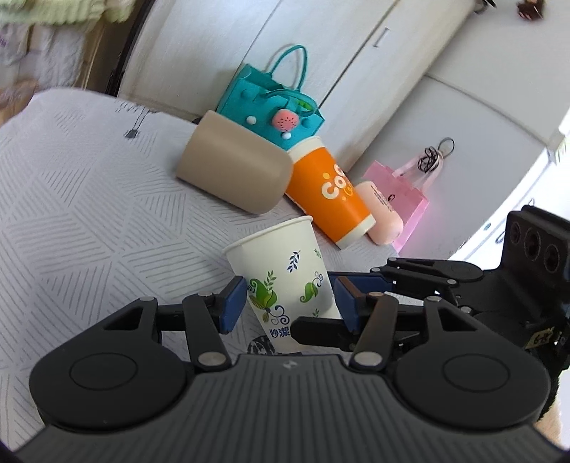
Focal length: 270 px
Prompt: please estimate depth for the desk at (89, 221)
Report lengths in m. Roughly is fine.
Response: 0.16 m from the camera.

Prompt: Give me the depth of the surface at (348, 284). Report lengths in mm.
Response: 141 mm or so.

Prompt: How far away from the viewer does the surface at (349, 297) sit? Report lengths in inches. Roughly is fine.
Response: It's about 5 in away.

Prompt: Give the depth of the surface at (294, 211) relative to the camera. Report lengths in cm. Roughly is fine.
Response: About 34 cm from the camera.

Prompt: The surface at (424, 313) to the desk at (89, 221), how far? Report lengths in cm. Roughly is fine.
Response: ~22 cm

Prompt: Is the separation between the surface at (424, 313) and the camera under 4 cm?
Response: No.

